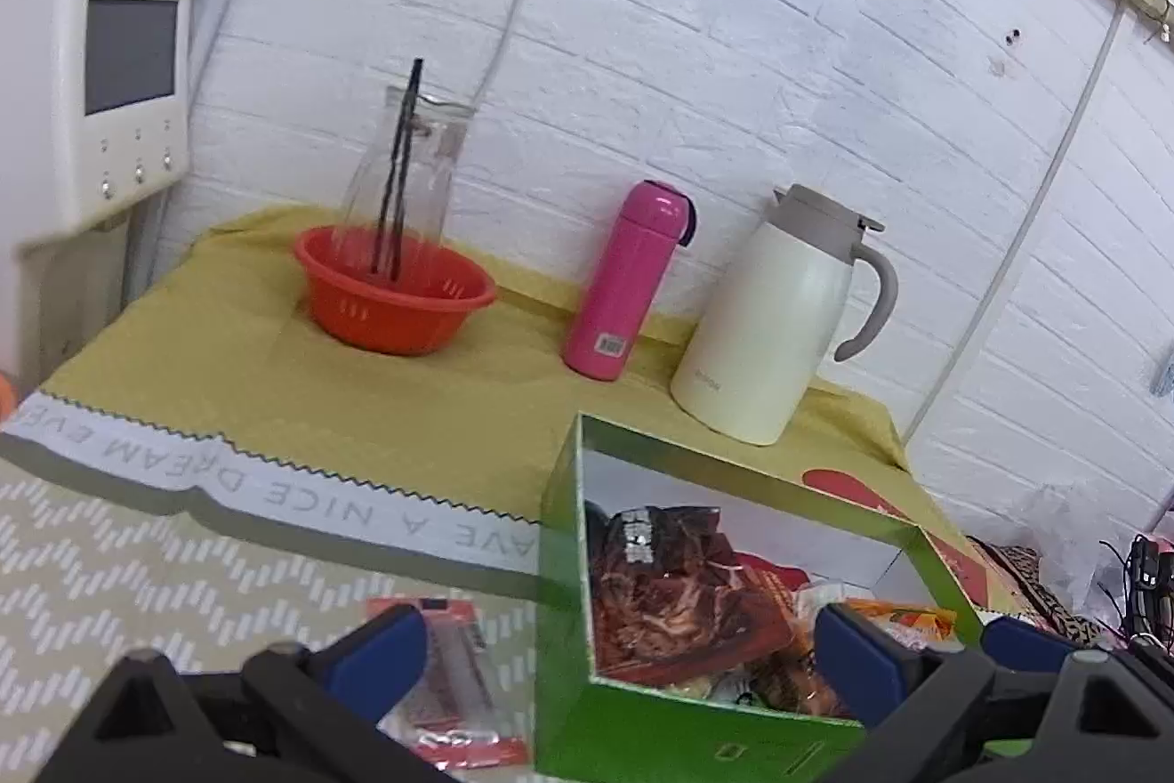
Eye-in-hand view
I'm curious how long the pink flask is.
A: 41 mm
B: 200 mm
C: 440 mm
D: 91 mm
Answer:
B: 200 mm
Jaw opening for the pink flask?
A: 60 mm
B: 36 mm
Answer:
A: 60 mm
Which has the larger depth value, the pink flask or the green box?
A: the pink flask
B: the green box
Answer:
A: the pink flask
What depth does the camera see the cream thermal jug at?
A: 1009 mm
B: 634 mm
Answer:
B: 634 mm
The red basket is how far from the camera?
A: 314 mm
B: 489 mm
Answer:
B: 489 mm
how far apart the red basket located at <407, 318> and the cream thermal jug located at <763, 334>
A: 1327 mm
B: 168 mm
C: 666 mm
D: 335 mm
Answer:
D: 335 mm
